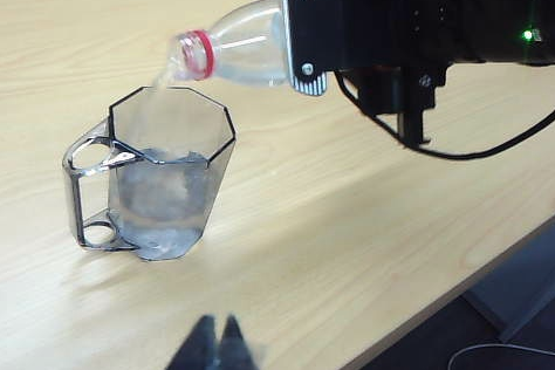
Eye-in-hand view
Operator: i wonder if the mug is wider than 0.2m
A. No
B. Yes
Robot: A.
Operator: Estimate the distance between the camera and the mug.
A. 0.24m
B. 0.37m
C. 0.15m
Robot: B.
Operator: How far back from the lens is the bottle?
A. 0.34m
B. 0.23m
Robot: A.
